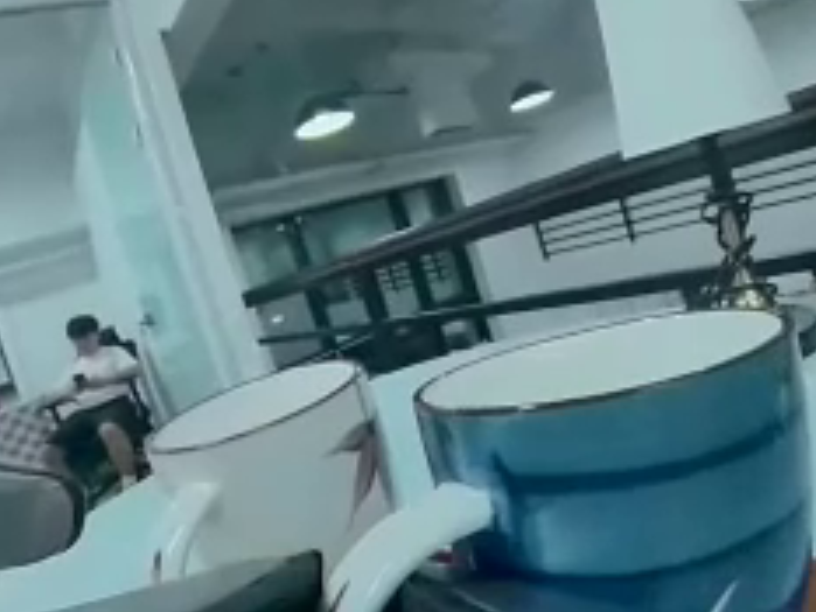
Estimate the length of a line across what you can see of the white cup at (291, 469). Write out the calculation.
Real size ≈ 6.7 cm
Opposite edges: (156, 478), (384, 464)
Size in the image = √((384 − 156)² + (478 − 464)²) = 228 px
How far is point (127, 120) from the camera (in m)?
2.046
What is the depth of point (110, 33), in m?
1.943
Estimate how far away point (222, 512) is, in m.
0.140
